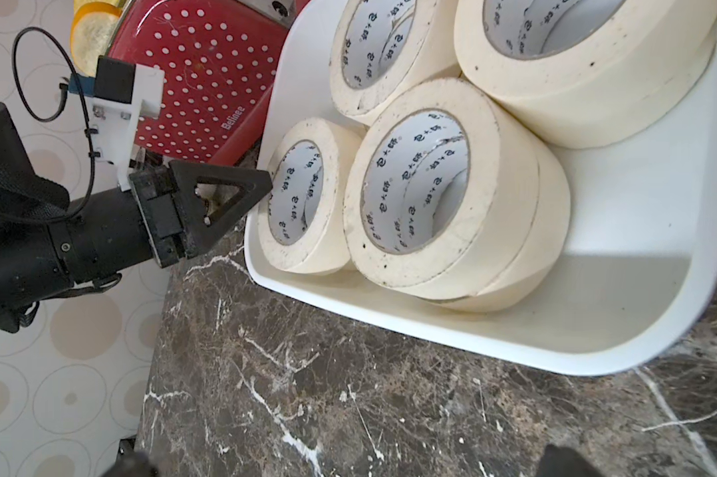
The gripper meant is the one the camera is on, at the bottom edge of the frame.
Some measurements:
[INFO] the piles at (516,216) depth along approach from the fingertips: 0.135 meters
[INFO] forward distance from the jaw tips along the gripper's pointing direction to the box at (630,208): 0.151 meters
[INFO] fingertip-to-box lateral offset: 0.147 meters to the right
